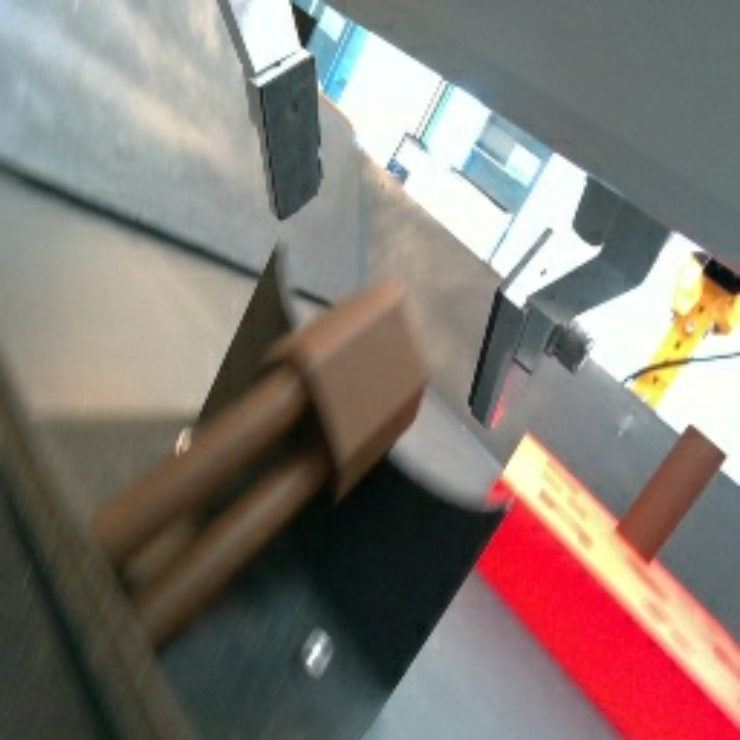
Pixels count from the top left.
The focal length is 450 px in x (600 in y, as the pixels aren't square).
Estimate the camera's range to point (686, 325). (in cm) Digits only. 53.4
If I'm looking through this camera, how far away is point (637, 712)? (in cm) Digits only. 26.0
Distance of point (143, 180) from camera < 22 centimetres? (Y/N) N
Am I right that point (203, 591) is closer to the camera than point (374, 351), or not? (Y/N) Y
Camera-to-point (565, 559) range? (in cm) Digits only. 27.5
Work out how far point (143, 180) is from point (565, 559). (in cm) Digits only. 34.8
From this vantage point, how far off is point (102, 276)? (in cm) Digits only. 24.9
